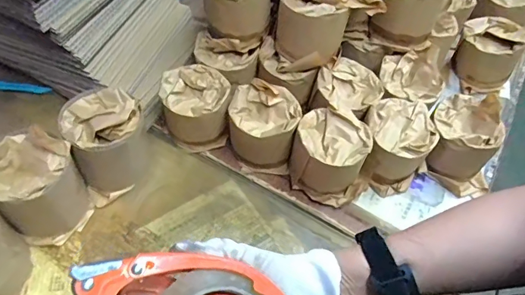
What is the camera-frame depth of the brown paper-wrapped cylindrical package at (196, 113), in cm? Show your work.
Edge pixels: (196, 63), (196, 151)
Physical size across the view: about 12.5 cm
Apparent size = 151 - 63 = 88 px
Focal length: about 420 px
Depth = focal length * physical size / apparent size = 420 * 12.5 / 88 = 59.7 cm
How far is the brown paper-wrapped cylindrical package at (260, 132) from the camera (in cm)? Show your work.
Edge pixels: (258, 78), (258, 172)
Physical size across the view: about 13.2 cm
Apparent size = 172 - 78 = 94 px
Depth = focal length * physical size / apparent size = 420 * 13.2 / 94 = 59.0 cm
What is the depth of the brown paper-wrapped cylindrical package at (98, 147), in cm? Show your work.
Edge pixels: (82, 92), (130, 190)
Physical size across the view: about 14.2 cm
Apparent size = sqrt((130 - 82)^2 + (190 - 92)^2) = 109 px
Depth = focal length * physical size / apparent size = 420 * 14.2 / 109 = 54.7 cm
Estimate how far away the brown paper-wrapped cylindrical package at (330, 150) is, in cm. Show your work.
Edge pixels: (331, 106), (331, 206)
Physical size across the view: about 13.5 cm
Apparent size = 206 - 106 = 100 px
Depth = focal length * physical size / apparent size = 420 * 13.5 / 100 = 56.7 cm
